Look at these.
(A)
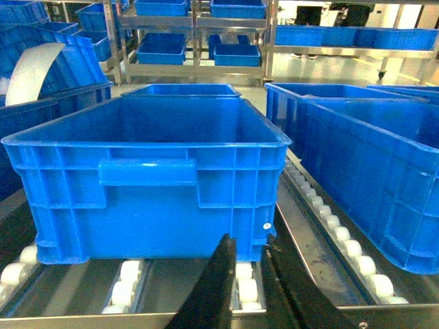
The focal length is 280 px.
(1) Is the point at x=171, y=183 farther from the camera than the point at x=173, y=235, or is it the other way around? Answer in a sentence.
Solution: It's the point at x=173, y=235.
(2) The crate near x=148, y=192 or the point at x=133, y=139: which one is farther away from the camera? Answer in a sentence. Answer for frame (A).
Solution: I think the point at x=133, y=139.
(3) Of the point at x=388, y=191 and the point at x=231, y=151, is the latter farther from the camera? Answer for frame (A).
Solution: nope
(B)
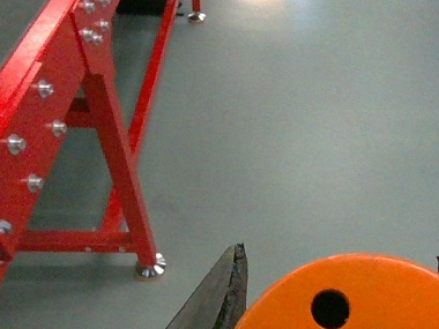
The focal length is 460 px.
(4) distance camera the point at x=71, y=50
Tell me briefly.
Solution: 63.2 centimetres, roughly.
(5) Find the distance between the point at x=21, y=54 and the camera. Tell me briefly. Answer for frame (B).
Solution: 53.1 centimetres.
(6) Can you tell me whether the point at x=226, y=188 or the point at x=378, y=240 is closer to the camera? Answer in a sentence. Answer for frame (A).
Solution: The point at x=226, y=188 is closer.
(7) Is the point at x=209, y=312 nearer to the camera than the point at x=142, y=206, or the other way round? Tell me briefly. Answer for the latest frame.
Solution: the point at x=209, y=312
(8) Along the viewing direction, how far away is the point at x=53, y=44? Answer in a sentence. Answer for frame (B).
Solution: Its depth is about 57.1 centimetres.
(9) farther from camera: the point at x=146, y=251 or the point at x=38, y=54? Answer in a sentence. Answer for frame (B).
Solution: My answer is the point at x=146, y=251.
